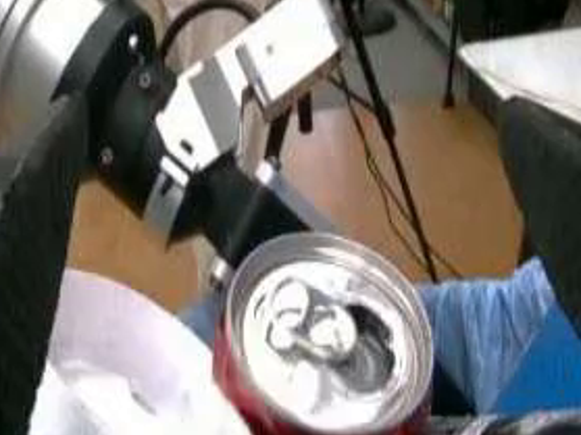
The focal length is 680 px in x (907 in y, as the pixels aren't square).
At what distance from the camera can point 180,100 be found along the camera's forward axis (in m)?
0.257

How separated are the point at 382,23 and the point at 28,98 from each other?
3558 mm

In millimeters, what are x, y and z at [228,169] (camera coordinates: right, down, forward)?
(-24, -14, 259)

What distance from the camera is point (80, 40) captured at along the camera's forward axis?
0.254 metres

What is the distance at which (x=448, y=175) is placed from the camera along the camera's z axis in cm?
238.9

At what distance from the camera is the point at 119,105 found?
26.2 centimetres

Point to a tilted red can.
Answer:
(325, 425)

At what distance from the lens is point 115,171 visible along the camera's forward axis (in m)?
0.273

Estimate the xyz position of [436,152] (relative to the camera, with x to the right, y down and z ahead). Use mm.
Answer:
(533, -185, 2540)

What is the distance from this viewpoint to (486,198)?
88.24 inches

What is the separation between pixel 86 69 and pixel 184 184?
5.1 cm

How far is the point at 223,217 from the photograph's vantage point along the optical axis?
0.852 feet

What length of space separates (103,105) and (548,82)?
611 millimetres

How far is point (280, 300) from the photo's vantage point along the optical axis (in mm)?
222

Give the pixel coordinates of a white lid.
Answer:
[138, 425]
